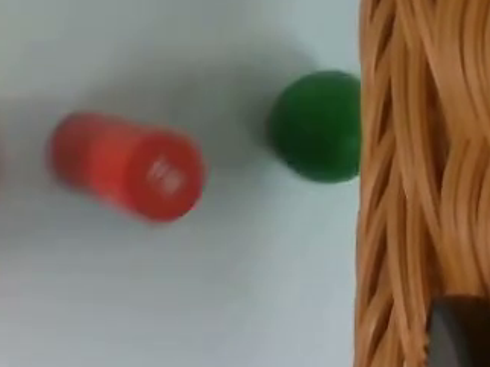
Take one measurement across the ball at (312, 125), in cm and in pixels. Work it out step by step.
Physical size ≈ 4.1 cm
Opposite edges: (312, 73), (312, 180)
Size in pixels = 180 - 73 = 107 px
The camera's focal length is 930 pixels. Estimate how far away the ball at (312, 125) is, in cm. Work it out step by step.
Depth = focal length · physical size / size in pixels = 930 · 4.1 / 107 = 35.6 cm
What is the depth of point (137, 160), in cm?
27.7
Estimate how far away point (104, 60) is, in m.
0.350
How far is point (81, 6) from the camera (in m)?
0.345
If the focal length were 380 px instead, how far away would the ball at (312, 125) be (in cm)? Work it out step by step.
Depth = focal length · physical size / size in pixels = 380 · 4.1 / 107 = 14.6 cm
